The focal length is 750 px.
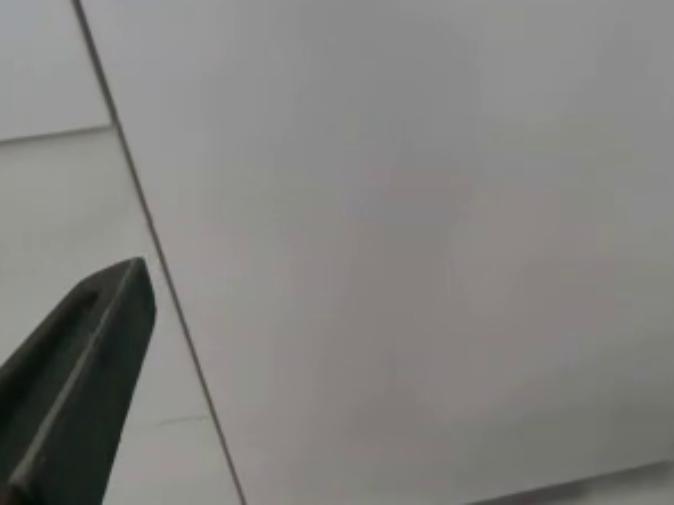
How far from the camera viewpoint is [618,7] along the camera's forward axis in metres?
0.28

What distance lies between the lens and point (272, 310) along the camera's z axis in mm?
372

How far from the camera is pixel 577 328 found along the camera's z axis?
44.6 centimetres

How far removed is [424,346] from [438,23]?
0.670ft

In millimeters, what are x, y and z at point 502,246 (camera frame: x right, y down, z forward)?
(83, -2, 370)

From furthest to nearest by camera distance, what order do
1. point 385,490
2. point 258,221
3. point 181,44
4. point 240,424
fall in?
1. point 385,490
2. point 240,424
3. point 258,221
4. point 181,44

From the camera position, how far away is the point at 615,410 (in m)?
0.55

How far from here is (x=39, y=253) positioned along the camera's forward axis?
0.32 meters

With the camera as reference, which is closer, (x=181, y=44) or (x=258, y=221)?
(x=181, y=44)

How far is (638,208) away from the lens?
0.37 metres

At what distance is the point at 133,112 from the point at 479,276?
19.4cm

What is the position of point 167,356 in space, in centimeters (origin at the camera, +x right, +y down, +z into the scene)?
(-8.7, 5.4, 38.5)

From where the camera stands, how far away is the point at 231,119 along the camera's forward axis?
284 mm

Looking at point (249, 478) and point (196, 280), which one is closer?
point (196, 280)

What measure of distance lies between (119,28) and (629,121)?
0.697 ft

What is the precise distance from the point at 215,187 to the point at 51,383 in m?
0.21

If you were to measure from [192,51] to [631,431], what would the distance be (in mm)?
481

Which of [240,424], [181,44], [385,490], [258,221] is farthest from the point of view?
[385,490]

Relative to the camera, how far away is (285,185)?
313 millimetres

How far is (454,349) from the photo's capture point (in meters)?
0.43

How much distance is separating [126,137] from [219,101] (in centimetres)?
3.7

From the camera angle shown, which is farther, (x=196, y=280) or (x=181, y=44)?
(x=196, y=280)

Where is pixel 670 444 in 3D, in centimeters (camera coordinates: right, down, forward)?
(29.2, 16.8, 62.3)
